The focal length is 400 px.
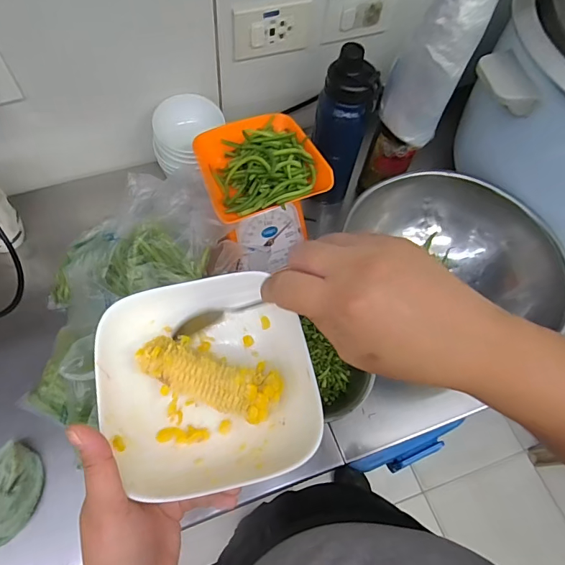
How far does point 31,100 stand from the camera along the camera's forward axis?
709mm

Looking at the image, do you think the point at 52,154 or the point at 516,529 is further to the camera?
the point at 516,529

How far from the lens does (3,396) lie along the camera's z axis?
54.1cm

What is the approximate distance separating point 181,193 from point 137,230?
0.255ft

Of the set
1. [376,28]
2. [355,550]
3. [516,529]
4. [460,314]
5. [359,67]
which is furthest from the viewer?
[516,529]

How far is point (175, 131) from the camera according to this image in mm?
647

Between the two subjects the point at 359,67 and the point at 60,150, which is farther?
the point at 60,150

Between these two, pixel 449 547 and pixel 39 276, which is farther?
pixel 39 276

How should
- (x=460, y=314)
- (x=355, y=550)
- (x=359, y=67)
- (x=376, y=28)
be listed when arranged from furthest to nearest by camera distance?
(x=376, y=28), (x=359, y=67), (x=355, y=550), (x=460, y=314)

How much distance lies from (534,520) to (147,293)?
5.436ft

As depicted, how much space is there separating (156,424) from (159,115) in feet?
1.671

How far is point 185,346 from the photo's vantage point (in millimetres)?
288

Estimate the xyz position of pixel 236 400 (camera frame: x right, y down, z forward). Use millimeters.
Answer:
(-33, 84, 272)

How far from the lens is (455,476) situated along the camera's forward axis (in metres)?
1.266

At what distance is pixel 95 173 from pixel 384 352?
80.7 centimetres

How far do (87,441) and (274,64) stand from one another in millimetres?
660

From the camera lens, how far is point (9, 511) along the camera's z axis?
0.437 meters

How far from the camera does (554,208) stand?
2.311 feet

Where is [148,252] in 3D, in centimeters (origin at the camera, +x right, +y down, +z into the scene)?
(-18.3, -3.7, 54.3)

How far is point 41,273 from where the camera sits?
719mm

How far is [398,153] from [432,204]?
3.93 inches

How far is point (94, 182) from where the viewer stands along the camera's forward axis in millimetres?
884

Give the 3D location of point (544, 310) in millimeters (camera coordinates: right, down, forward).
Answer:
(381, 46, 608)
